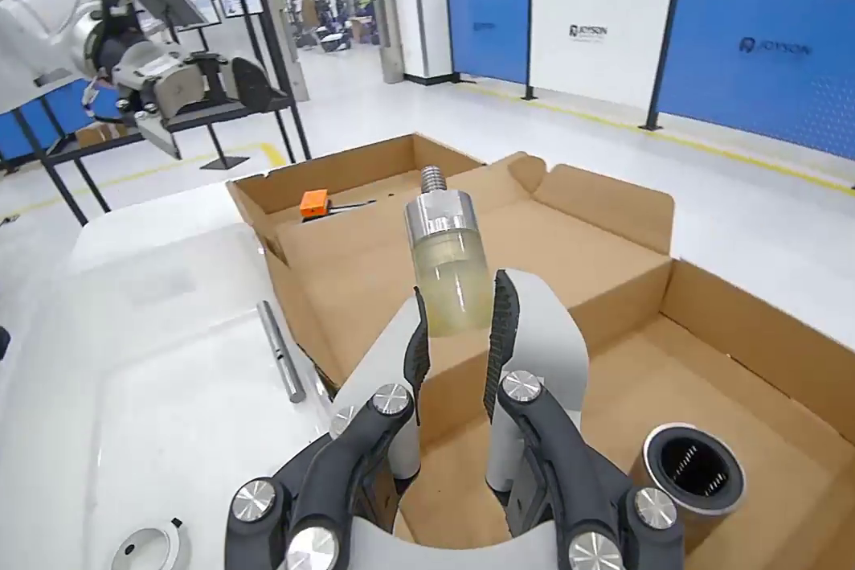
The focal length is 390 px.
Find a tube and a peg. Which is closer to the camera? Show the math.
Tube: at (693, 475), depth ≈ 21.6 cm
Peg: at (447, 252), depth ≈ 12.0 cm
Compare the depths: 12.0 < 21.6
Closer: peg
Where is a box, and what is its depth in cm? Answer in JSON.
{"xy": [795, 362], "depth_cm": 29.0}
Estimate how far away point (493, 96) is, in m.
3.748
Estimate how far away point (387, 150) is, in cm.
67.5
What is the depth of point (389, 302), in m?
0.341
